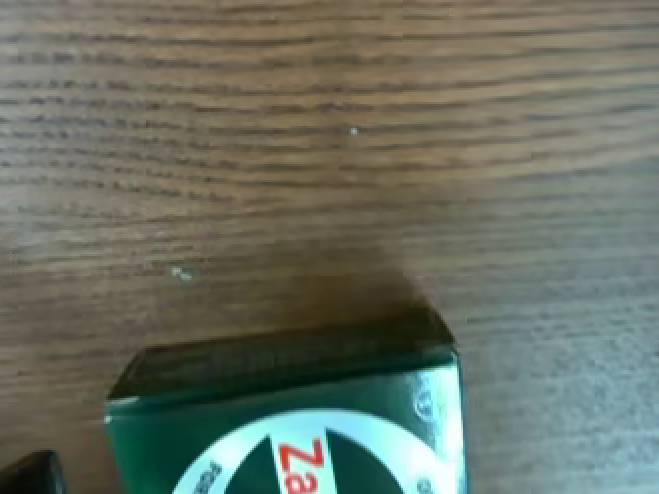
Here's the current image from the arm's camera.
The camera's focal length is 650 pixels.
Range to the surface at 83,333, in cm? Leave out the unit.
13.7
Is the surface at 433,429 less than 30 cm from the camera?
yes
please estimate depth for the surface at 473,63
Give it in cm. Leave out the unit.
12.5
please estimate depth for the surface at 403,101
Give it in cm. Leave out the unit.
12.7
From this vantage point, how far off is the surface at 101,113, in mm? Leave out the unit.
125
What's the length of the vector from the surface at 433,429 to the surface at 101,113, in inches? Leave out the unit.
3.3
